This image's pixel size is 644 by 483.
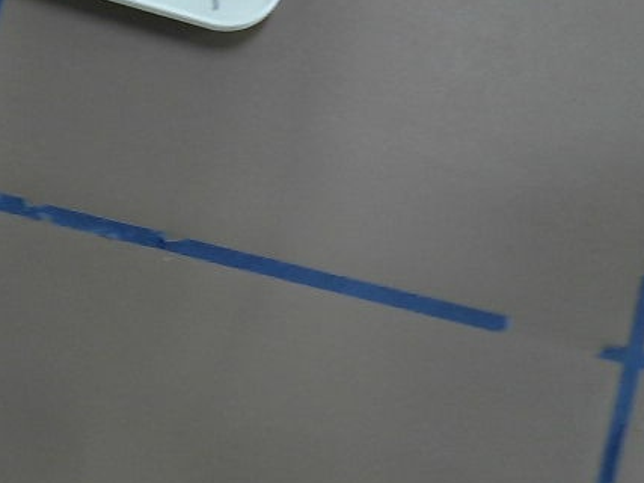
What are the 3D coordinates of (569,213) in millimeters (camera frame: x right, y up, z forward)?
(139, 16, 407)

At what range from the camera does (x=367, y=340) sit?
388 millimetres

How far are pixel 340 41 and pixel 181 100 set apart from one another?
0.318 feet

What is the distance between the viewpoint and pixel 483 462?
388mm

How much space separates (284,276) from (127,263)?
0.286 ft

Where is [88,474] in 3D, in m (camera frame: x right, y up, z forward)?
(-0.126, -0.126, 0.366)

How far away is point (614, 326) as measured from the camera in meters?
0.40

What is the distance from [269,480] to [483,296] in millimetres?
155

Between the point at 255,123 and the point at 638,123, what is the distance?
21.9cm

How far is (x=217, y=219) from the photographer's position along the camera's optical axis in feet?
1.27

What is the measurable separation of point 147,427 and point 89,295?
0.259 ft

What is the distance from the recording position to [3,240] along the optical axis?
1.224 ft

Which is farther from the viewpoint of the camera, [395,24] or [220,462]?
[395,24]

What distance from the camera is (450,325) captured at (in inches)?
15.50

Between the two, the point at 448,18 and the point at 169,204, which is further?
the point at 448,18

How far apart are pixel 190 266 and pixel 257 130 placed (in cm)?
8.5

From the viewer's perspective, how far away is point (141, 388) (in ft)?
1.22

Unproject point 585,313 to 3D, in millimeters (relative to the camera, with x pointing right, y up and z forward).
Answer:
(146, -40, 402)

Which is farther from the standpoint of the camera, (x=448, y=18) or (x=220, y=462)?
(x=448, y=18)

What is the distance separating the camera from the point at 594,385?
0.40 meters

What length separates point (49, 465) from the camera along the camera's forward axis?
0.36 meters
